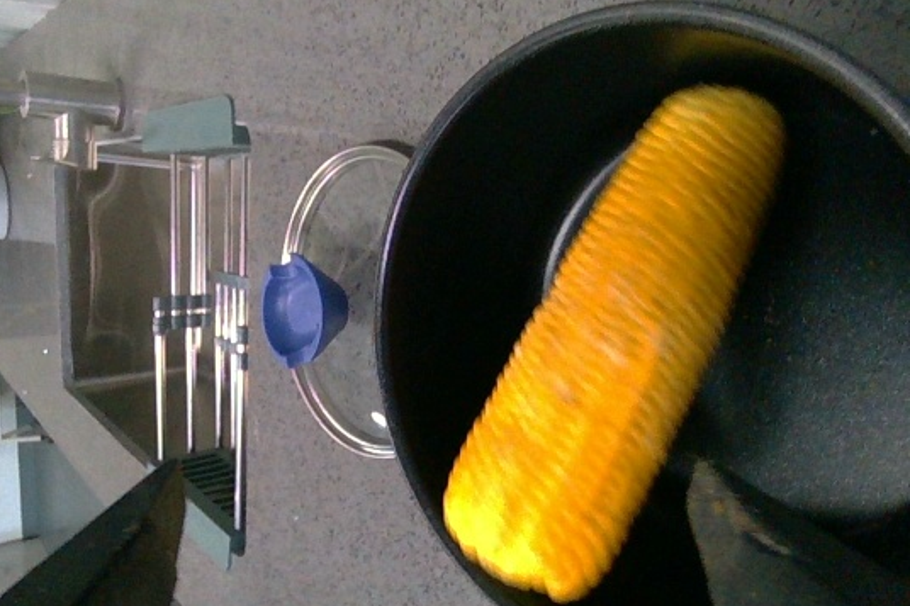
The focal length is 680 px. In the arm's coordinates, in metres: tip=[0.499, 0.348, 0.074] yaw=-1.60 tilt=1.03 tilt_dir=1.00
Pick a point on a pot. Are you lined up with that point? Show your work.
Pot: pixel (802, 404)
Spot straight below the gripper: (846, 388)
Offset right in the picture ≈ -0.012 m
Offset up in the picture ≈ -0.007 m
Picture right, in the arm's axes = (cos(yaw), sin(yaw)) = (cos(-1.60), sin(-1.60)) = (-0.029, -1.000)
Picture up, in the arm's axes = (-sin(yaw), cos(yaw)) = (1.000, -0.029)
Move = offset right × picture right + offset up × picture up = -0.012 × (-0.029, -1.000) + (-0.007) × (1.000, -0.029) = (-0.007, 0.012) m
New position = tip + move = (0.499, 0.348) + (-0.007, 0.012) = (0.492, 0.360) m
Distance to move = √((-0.007)² + 0.012²) = 0.014 m
Lined up (within 0.02 m)? 0.014 < 0.02, so yes
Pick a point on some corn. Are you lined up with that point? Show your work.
Corn: pixel (561, 459)
Spot straight below the gripper: (846, 388)
Offset right in the picture ≈ -0.039 m
Offset up in the picture ≈ -0.019 m
Picture right, in the arm's axes = (cos(yaw), sin(yaw)) = (cos(-1.60), sin(-1.60)) = (-0.029, -1.000)
Picture up, in the arm's axes = (-sin(yaw), cos(yaw)) = (1.000, -0.029)
Move = offset right × picture right + offset up × picture up = -0.039 × (-0.029, -1.000) + (-0.019) × (1.000, -0.029) = (-0.018, 0.040) m
New position = tip + move = (0.499, 0.348) + (-0.018, 0.040) = (0.481, 0.388) m
Distance to move = √((-0.018)² + 0.040²) = 0.044 m
Lined up (within 0.02 m)? 0.044 ≥ 0.02, so no
